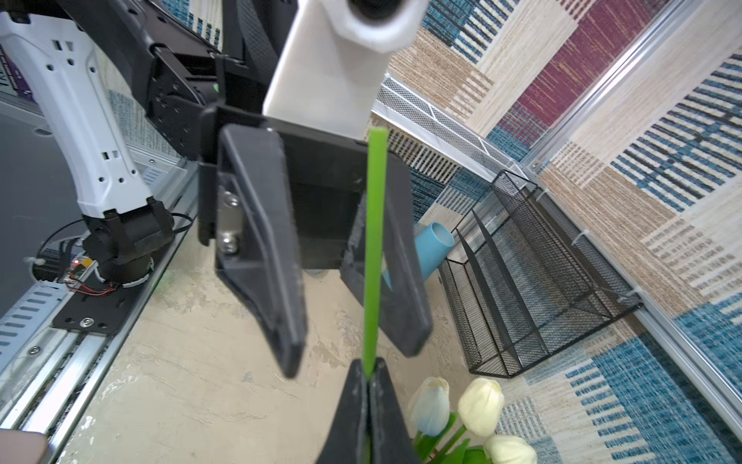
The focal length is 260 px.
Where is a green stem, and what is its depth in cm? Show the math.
Pixel: (377, 136)
Edges: (367, 377), (378, 128)
Apparent span = √((378 - 367)² + (377 - 128)²) = 249 px
True span ≈ 7.3 cm
Depth = focal length × true span / apparent span = 260 × 7.3 / 249 = 7.6 cm
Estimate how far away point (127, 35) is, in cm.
23.9
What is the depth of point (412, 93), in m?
0.568
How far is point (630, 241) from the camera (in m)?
0.497
